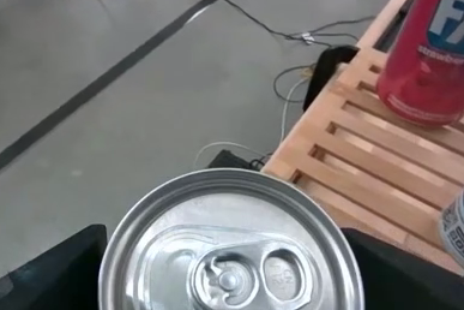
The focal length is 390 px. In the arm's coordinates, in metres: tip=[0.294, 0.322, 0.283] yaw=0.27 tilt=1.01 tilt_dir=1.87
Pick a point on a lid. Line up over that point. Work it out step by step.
Lid: pixel (229, 290)
Spot straight below the gripper: (222, 243)
Error right in the image ≈ 0.000 m
Error up in the image ≈ -0.022 m
Image right, in the arm's axes = (cos(yaw), sin(yaw)) = (cos(0.27), sin(0.27)) = (0.964, 0.267)
Image up, in the arm's axes = (-sin(yaw), cos(yaw)) = (-0.267, 0.964)
Move = error right × image right + error up × image up = 0.000 × (0.964, 0.267) + (-0.022) × (-0.267, 0.964) = (0.006, -0.021) m
Target = tip + move = (0.294, 0.322) + (0.006, -0.021) = (0.300, 0.301) m
Distance to move = √(0.006² + (-0.021)²) = 0.022 m
Lined up to begin with (within 0.02 m)? 0.022 ≥ 0.02, so no
